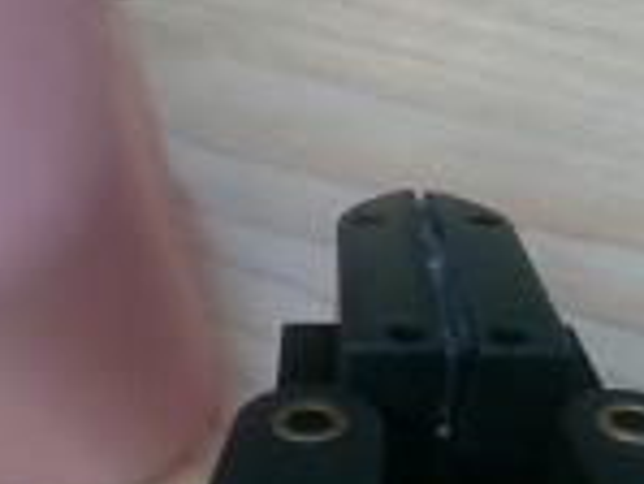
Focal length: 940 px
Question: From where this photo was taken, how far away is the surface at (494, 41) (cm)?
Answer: approximately 17 cm

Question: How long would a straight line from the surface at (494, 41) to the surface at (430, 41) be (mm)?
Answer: approximately 12 mm

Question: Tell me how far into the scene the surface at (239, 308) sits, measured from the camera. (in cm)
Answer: approximately 14 cm

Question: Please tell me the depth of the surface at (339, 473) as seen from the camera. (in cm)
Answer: approximately 7 cm

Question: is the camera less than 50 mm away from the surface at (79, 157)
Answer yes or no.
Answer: no

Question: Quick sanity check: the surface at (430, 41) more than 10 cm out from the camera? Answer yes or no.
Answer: yes

